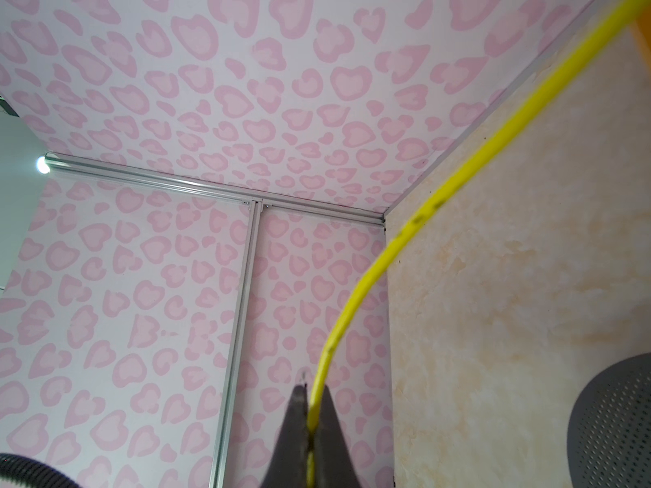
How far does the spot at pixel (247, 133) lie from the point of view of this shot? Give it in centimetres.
Its depth is about 60.9 centimetres.

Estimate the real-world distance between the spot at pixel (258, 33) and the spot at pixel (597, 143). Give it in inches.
I'd say 18.5 inches.

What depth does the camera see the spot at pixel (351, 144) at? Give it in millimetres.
Its depth is about 626 millimetres.

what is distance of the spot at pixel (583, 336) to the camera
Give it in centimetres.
32.0 centimetres.

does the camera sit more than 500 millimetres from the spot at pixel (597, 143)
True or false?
false

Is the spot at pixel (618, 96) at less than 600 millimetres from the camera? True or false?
true

